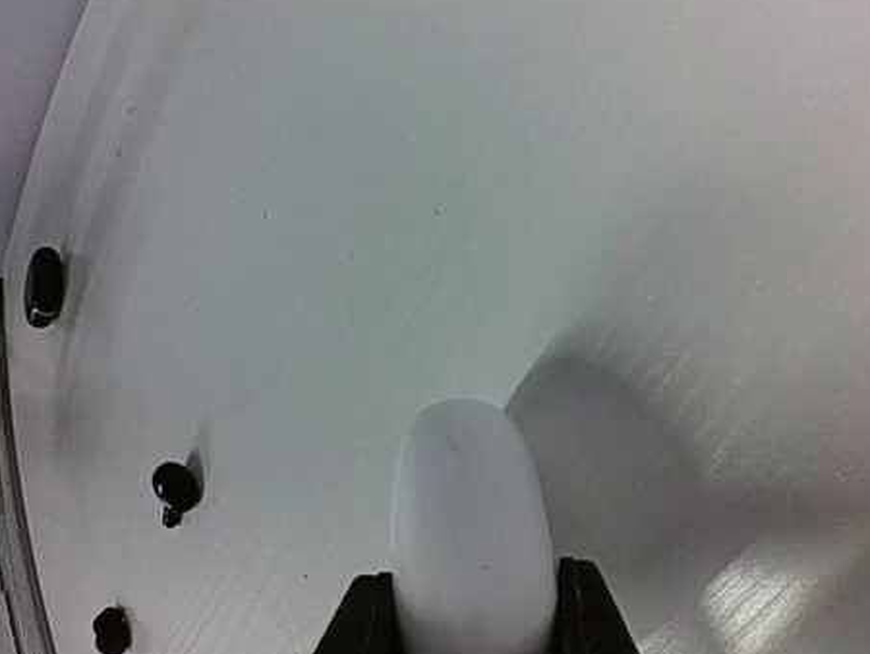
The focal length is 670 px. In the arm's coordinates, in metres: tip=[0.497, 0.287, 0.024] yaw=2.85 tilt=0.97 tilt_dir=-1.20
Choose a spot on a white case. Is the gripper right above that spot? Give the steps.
White case: at (472, 500)
Where the gripper would land: (559, 573)
Error right in the image ≈ 0.010 m (as if seen from straight overhead; perspective puts the point's pixel left of the landing spot)
Error up in the image ≈ 0.018 m
Image right, in the arm's axes = (cos(yaw), sin(yaw)) = (cos(2.85), sin(2.85)) = (-0.958, 0.287)
Image up, in the arm's axes = (-sin(yaw), cos(yaw)) = (-0.287, -0.958)
Move = error right × image right + error up × image up = 0.010 × (-0.958, 0.287) + 0.018 × (-0.287, -0.958) = (-0.015, -0.014) m
New position = tip + move = (0.497, 0.287) + (-0.015, -0.014) = (0.482, 0.273) m
Distance to move = √((-0.015)² + (-0.014)²) = 0.021 m
Lined up (within 0.02 m)? 0.021 ≥ 0.02, so no
